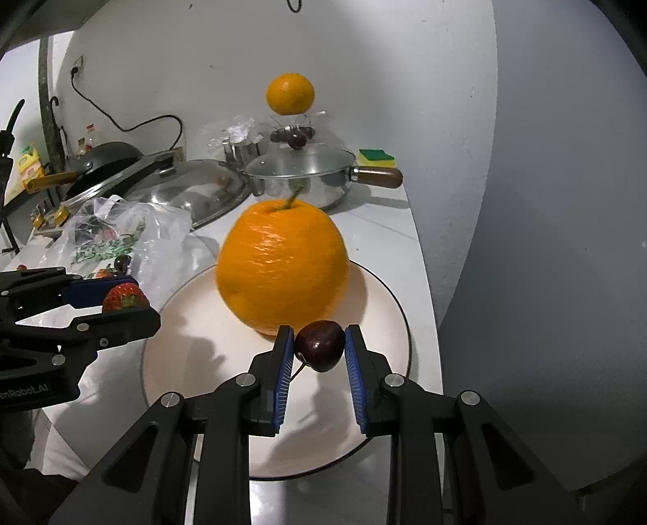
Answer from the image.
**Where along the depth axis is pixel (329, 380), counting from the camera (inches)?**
The camera is 6.0 in from pixel (329, 380).

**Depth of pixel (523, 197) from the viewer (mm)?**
257 mm, roughly.

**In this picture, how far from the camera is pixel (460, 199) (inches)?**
About 23.7 in.

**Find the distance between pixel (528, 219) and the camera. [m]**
Somewhere near 0.249 m.

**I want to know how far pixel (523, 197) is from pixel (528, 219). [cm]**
Approximately 3.3 cm.

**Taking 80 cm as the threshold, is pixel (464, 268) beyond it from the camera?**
No

